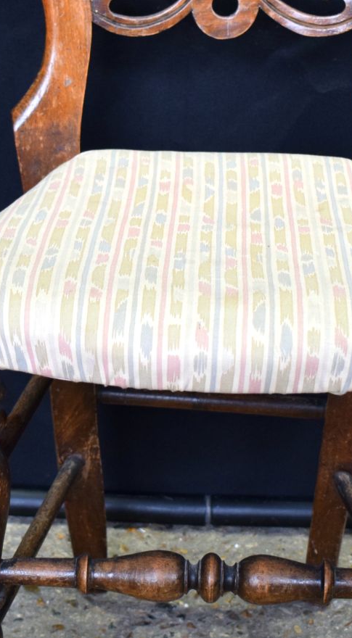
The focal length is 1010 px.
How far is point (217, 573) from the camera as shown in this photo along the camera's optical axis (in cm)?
85

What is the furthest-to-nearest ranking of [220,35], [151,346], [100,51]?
[100,51], [220,35], [151,346]

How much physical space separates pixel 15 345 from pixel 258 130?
0.59 m

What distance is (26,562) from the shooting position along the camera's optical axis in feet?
2.84

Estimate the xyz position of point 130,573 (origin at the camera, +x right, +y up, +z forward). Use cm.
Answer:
(-4, -21, 85)

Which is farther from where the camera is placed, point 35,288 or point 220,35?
point 220,35

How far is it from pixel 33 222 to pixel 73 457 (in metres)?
0.40

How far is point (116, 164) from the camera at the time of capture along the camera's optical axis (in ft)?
3.12

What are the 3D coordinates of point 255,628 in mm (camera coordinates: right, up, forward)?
(97, -373, 1237)

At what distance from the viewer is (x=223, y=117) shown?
1.24 m

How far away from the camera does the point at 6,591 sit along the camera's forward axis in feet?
2.93

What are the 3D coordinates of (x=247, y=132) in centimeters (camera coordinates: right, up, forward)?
(9, 23, 124)

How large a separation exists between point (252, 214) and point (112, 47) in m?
0.44

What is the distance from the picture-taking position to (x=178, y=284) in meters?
0.76

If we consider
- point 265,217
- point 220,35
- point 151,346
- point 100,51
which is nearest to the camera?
point 151,346

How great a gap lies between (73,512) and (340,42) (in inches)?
25.5

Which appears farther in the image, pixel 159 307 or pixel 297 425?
pixel 297 425

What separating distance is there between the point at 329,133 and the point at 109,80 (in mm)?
279

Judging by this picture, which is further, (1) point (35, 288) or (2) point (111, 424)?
(2) point (111, 424)

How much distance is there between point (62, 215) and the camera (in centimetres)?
85

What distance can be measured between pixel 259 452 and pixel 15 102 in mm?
581

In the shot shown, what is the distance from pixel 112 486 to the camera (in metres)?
1.45

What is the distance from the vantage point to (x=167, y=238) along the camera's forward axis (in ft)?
2.69
